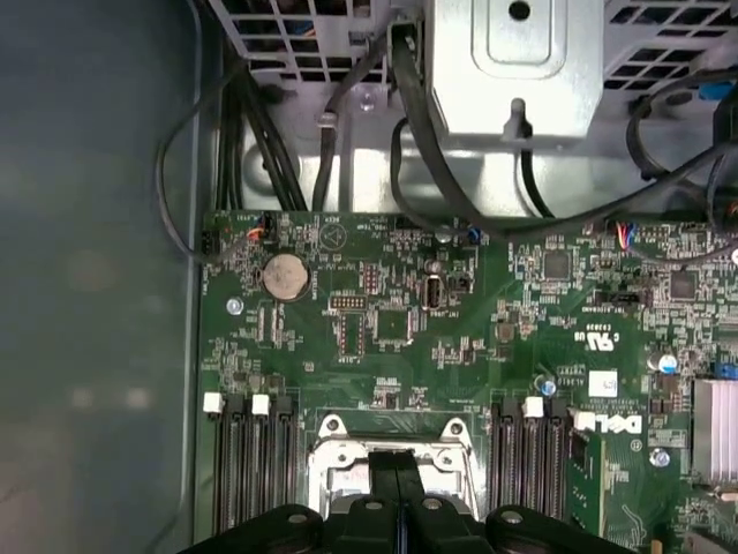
In the actual world, the spot at (383, 179) is how far from the spot at (206, 483), in inches? Roughly is fine. Answer: 6 inches.
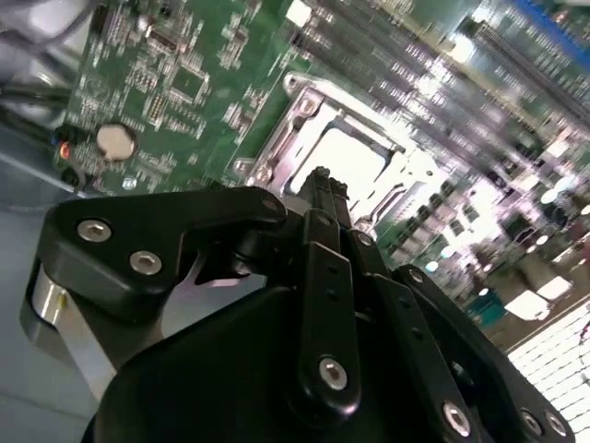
In the actual world, the spot at (359, 269) is how far from the spot at (181, 123), in inches? Roughly is fine. Answer: 6 inches.
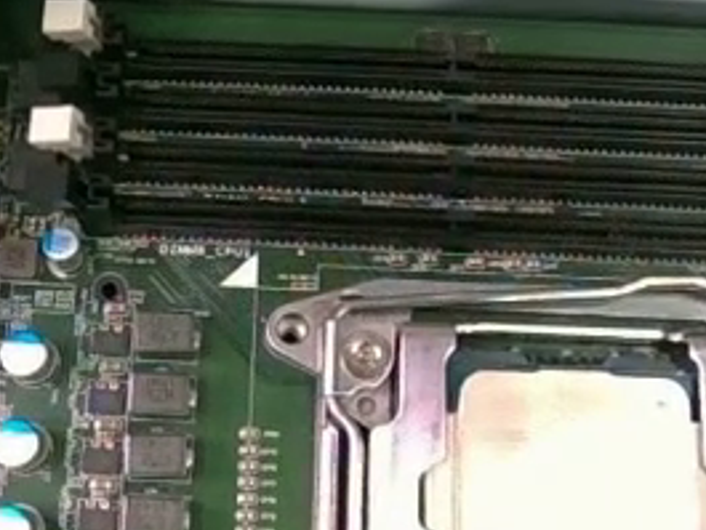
In the actual world, the spot at (438, 467) is how far from the spot at (678, 323), in inches? Roughly is fine. Answer: 2 inches.
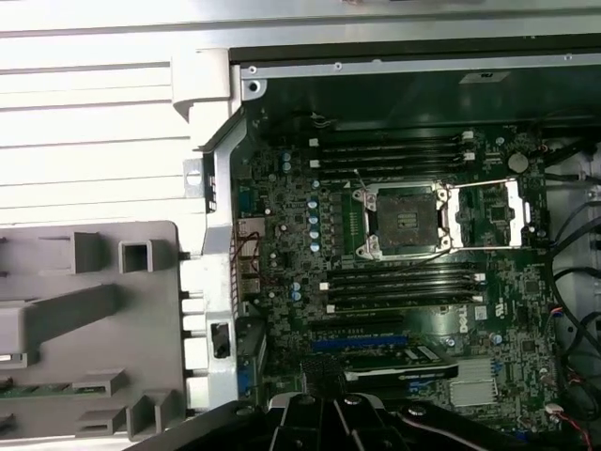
In the actual world, the spot at (543, 151) is how far from the spot at (502, 344), in inches? Roughly is fine. Answer: 8 inches.
